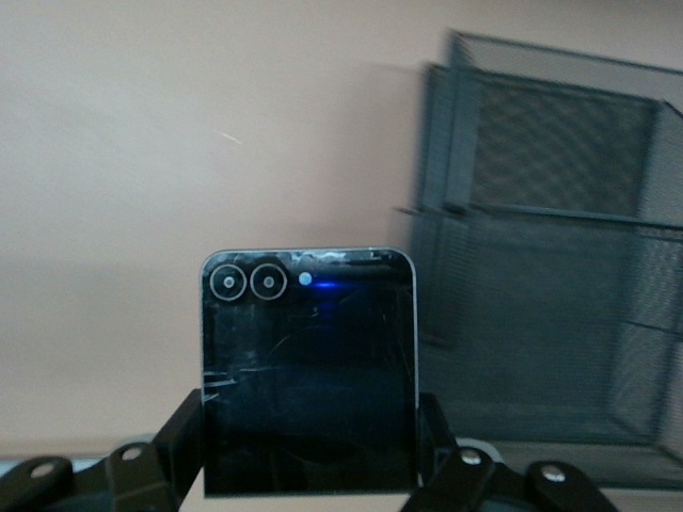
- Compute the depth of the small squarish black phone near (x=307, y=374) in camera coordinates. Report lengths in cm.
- 13.7 cm or so.
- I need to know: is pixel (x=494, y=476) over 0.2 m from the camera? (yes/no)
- No.
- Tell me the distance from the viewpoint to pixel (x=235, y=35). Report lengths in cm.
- The depth is 35.7 cm.
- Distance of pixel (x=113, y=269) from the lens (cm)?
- Estimated at 36.2 cm.
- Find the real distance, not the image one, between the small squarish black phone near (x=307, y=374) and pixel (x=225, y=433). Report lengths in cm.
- About 3.4 cm apart.
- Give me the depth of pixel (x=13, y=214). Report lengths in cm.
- It's 34.8 cm away.
